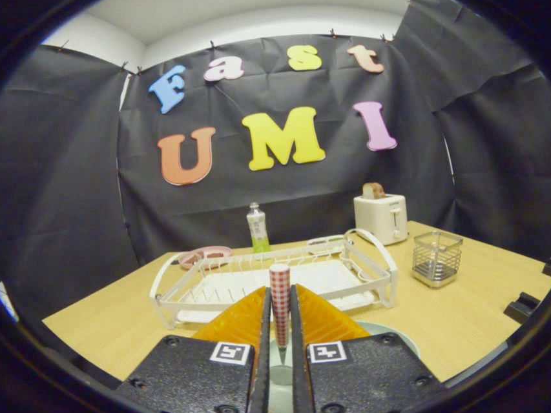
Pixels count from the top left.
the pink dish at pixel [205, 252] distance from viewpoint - 78 cm.
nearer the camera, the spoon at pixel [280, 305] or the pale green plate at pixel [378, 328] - The spoon.
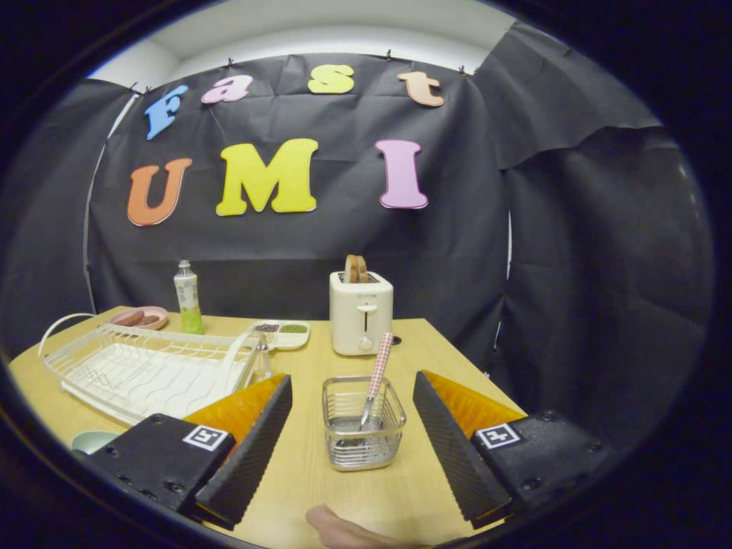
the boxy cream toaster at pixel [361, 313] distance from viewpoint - 47 cm.
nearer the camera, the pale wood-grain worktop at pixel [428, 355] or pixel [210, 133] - The pale wood-grain worktop at pixel [428, 355].
